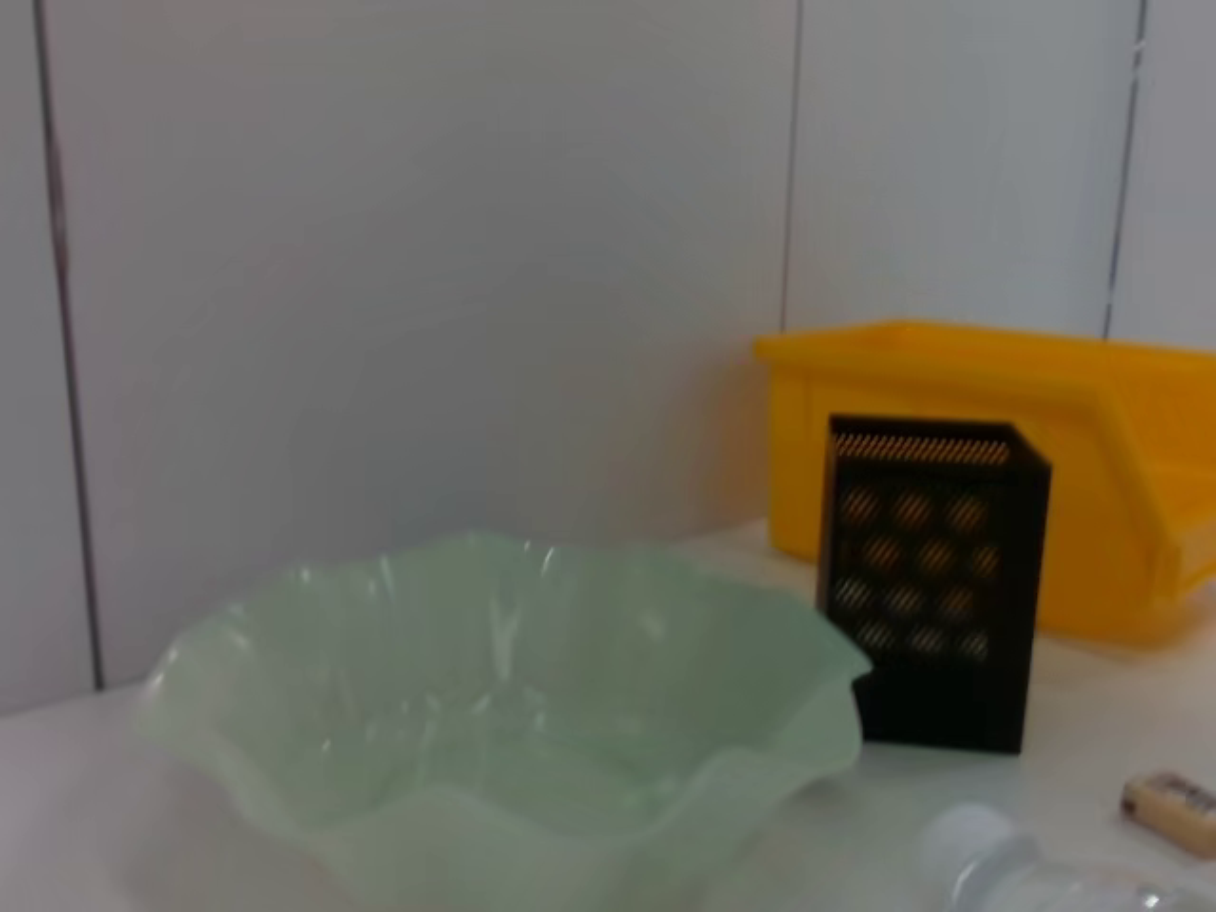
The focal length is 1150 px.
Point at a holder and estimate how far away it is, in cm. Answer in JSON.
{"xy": [935, 580], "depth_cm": 40.9}
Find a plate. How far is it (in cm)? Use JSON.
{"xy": [494, 722], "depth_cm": 42.7}
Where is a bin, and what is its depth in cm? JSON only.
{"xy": [931, 377], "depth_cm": 54.0}
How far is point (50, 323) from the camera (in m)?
0.415
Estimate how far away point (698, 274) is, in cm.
63.3
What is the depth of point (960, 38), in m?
0.757
